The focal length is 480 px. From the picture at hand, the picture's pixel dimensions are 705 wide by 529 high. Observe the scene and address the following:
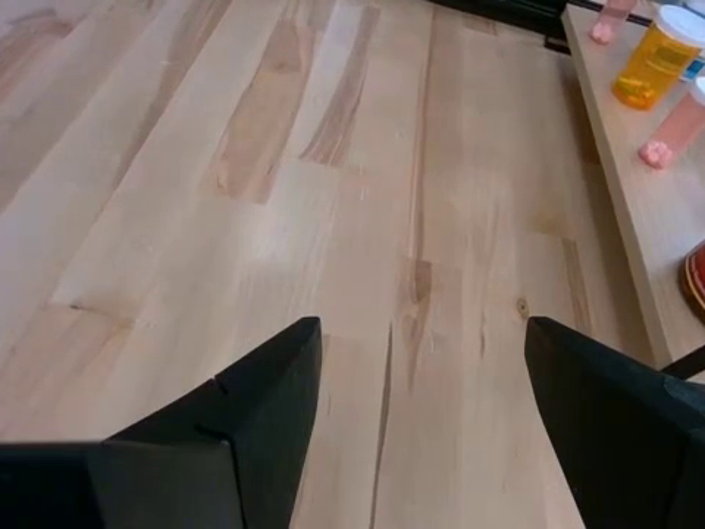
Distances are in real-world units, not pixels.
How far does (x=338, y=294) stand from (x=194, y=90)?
198 millimetres

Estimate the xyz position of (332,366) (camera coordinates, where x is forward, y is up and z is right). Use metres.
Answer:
(0.256, -0.054, -0.010)

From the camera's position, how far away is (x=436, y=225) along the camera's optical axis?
32.5 centimetres

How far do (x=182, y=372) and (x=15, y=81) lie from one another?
24.3 cm

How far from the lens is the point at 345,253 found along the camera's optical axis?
0.30 metres

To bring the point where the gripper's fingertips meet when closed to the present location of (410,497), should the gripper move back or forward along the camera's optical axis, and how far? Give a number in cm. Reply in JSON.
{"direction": "forward", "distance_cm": 11.6}

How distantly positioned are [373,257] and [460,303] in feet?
0.20

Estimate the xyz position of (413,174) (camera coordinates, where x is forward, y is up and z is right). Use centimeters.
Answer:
(35.0, 6.6, 4.5)

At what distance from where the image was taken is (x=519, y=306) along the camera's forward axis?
29.8 cm

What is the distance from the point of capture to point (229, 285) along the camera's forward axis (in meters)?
0.27

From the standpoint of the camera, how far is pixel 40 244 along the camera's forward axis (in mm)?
269

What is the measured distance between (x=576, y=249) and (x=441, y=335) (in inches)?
5.34

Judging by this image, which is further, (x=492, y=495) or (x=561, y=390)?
(x=492, y=495)

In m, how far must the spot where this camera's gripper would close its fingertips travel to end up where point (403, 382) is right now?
0.16

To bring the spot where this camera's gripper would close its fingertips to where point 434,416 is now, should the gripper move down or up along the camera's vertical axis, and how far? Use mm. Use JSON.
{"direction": "down", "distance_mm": 62}

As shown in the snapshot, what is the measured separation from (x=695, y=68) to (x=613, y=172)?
19.6 centimetres

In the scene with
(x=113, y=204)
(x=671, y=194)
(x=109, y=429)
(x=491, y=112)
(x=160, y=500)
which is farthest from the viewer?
(x=491, y=112)

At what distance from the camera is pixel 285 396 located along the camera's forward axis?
7.8cm

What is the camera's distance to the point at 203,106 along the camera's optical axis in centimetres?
35.3

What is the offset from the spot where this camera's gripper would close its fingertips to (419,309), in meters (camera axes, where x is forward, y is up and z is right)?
(0.177, -0.009, 0.020)

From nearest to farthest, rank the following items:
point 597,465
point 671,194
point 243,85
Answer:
1. point 597,465
2. point 671,194
3. point 243,85

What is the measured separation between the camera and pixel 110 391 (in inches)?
9.11

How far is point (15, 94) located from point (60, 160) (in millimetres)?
69

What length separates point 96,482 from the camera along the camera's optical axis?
0.117ft

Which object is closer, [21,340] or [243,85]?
[21,340]

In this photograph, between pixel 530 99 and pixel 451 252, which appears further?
pixel 530 99

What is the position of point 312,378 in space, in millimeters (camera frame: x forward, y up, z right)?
(95, -22, -8)
